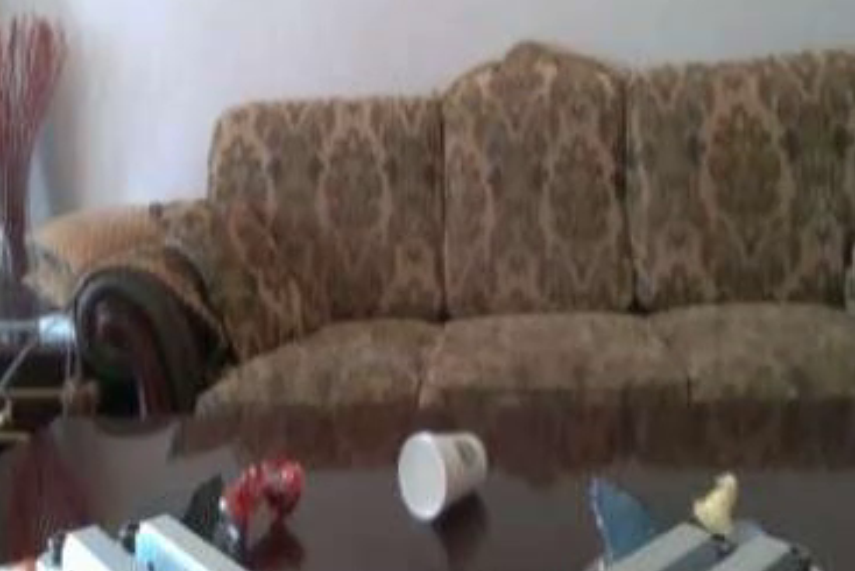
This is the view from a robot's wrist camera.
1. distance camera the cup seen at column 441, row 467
0.893 m
